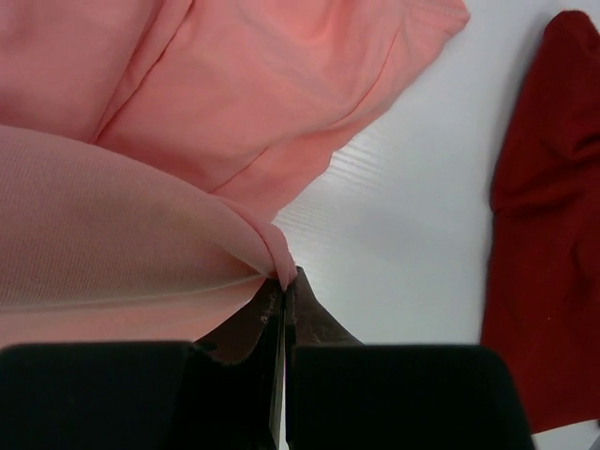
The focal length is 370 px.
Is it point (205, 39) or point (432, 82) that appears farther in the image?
point (432, 82)

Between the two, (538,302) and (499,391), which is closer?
(499,391)

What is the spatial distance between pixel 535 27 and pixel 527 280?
0.510 feet

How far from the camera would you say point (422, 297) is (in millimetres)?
255

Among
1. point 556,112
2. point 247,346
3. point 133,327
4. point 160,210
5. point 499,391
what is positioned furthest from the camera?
point 556,112

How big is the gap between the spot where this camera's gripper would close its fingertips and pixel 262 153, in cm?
7.1

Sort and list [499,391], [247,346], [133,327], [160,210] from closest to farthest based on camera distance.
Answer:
1. [499,391]
2. [247,346]
3. [160,210]
4. [133,327]

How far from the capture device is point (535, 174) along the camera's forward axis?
216 millimetres

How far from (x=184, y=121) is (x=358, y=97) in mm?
88

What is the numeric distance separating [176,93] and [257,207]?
6.8 centimetres

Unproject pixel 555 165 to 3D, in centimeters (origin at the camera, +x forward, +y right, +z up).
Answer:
(20.9, 14.4, 3.6)

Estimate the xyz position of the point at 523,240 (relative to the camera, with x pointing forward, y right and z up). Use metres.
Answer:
(0.233, 0.141, -0.008)

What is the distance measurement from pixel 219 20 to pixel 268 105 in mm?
42

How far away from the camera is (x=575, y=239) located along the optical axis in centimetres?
22.8

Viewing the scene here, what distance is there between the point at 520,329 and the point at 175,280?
242mm

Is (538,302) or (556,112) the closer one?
(556,112)

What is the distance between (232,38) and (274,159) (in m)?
0.059

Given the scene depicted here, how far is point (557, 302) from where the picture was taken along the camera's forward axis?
253 mm

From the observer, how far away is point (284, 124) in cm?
18.2

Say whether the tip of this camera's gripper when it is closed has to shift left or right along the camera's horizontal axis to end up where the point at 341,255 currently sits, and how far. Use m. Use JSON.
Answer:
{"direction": "right", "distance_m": 0.030}

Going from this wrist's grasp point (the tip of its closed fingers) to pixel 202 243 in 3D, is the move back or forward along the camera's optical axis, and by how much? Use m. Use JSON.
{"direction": "back", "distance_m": 0.026}

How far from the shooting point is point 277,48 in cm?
17.3

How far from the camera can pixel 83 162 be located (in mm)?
102

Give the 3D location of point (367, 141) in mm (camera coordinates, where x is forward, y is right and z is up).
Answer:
(215, 38, 50)

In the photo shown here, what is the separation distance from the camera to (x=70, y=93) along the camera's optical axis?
14.9 centimetres

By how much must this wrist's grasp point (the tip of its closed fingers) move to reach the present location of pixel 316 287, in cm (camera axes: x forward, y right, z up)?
(8.7, 1.4, -1.9)

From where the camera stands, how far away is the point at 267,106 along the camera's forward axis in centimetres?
17.8
